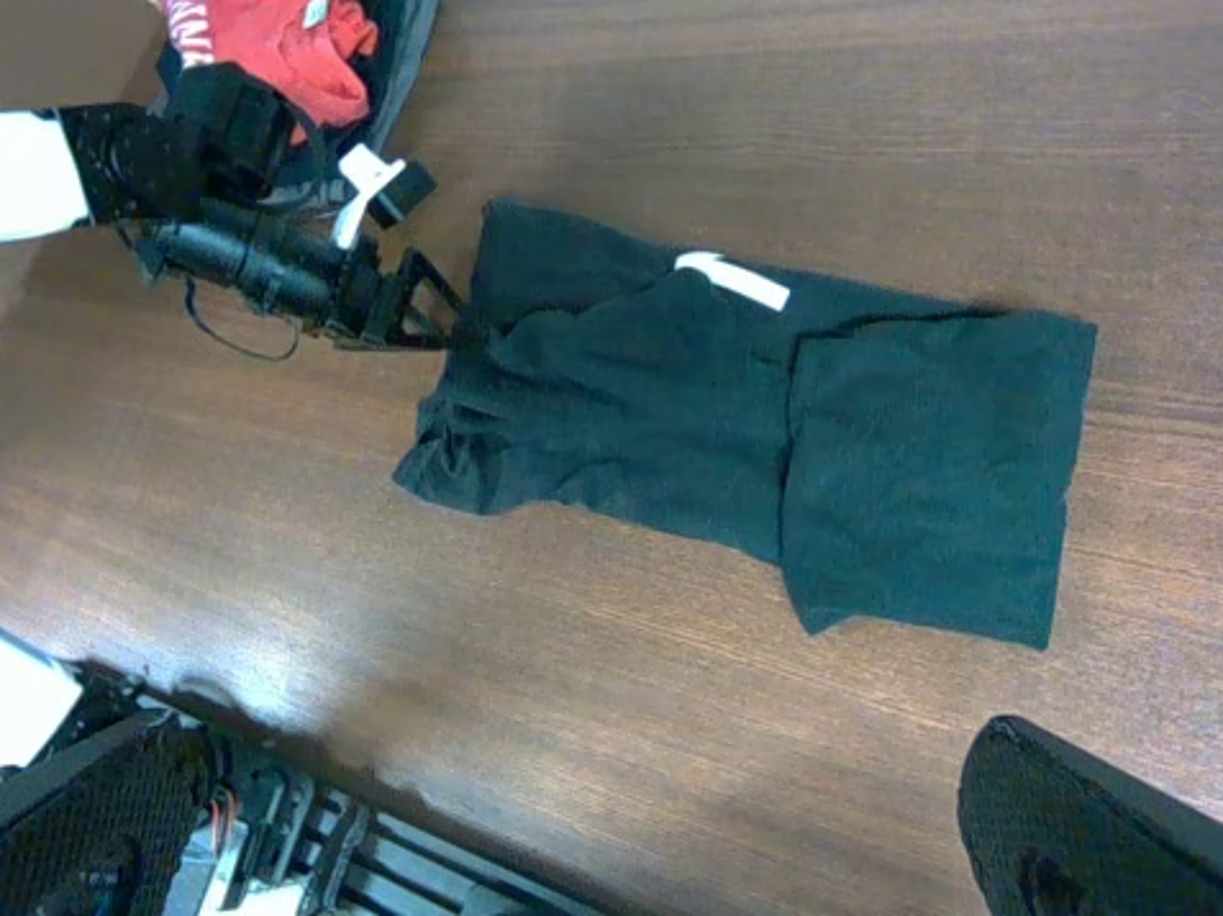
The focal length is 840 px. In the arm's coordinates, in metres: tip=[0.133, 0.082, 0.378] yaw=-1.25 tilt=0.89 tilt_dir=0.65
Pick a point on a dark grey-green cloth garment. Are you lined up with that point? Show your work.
Dark grey-green cloth garment: at (837, 437)
Spot straight below the gripper: (860, 794)
Error right in the picture ≈ 0.011 m, after correcting for the viewing angle (in raw pixels, the point is left of the landing spot)
Error up in the picture ≈ 0.186 m
Picture right, in the arm's axes = (cos(yaw), sin(yaw)) = (cos(-1.25), sin(-1.25)) = (0.315, -0.949)
Picture up, in the arm's axes = (-sin(yaw), cos(yaw)) = (0.949, 0.315)
Move = error right * picture right + error up * picture up = 0.011 * (0.315, -0.949) + 0.186 * (0.949, 0.315) = (0.180, 0.048) m
Target = tip + move = (0.133, 0.082) + (0.180, 0.048) = (0.313, 0.130) m
Distance to move = sqrt(0.180^2 + 0.048^2) = 0.186 m
Lined up (within 0.02 m)? 0.186 >= 0.02, so no
